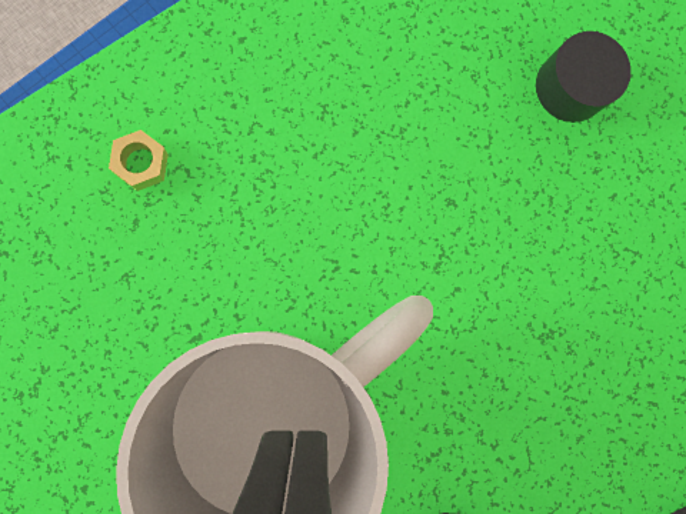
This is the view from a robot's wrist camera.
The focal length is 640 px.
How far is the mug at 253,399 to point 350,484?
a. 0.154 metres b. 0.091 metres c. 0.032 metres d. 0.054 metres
d.
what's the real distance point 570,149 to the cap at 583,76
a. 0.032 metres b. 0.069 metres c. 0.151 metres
a.
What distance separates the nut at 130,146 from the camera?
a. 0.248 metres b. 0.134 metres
a.
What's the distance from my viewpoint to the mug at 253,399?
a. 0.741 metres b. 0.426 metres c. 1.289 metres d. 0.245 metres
d.
